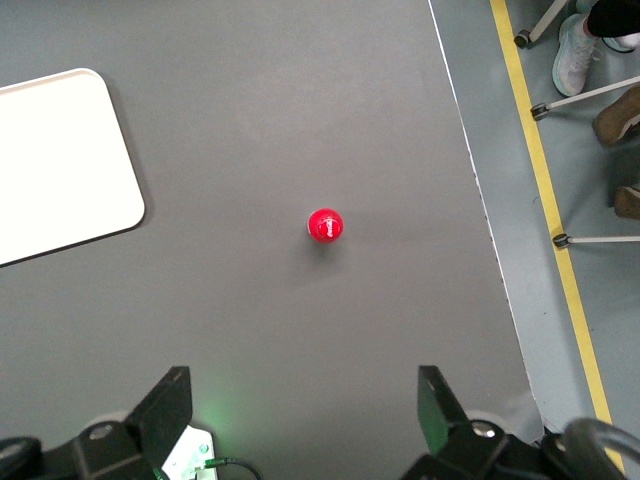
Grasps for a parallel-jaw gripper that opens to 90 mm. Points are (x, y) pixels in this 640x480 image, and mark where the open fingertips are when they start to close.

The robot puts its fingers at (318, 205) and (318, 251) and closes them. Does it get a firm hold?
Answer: Yes

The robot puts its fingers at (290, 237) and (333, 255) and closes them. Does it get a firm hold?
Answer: No

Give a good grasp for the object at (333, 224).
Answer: [[321, 248], [330, 207]]

